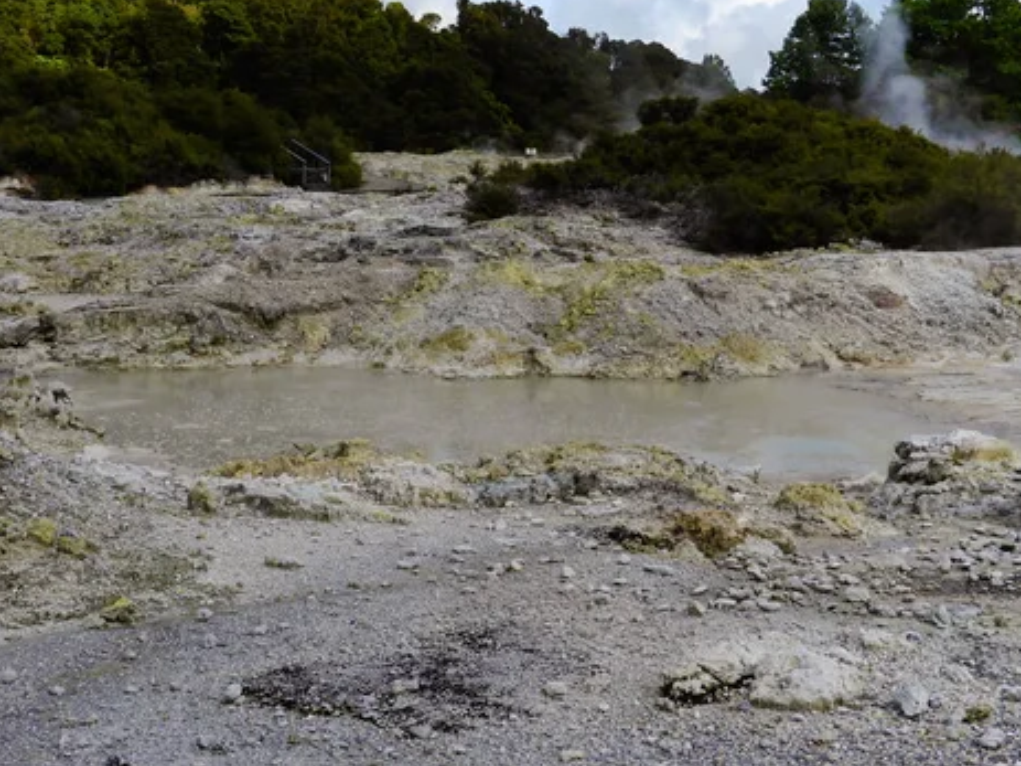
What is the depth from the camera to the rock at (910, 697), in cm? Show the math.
Opposite edges: (911, 681), (911, 719)
Physical size across the view: about 15.9 cm
Size in pixels = 719 - 681 = 38 px
Focal length: about 1250 px
Depth = focal length * physical size / size in pixels = 1250 * 15.9 / 38 = 523.0 cm
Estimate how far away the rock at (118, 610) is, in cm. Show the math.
Opposite edges: (100, 612), (137, 612)
Physical size across the view: about 19.7 cm
Size in pixels = 137 - 100 = 37 px
Depth = focal length * physical size / size in pixels = 1250 * 19.7 / 37 = 665.5 cm
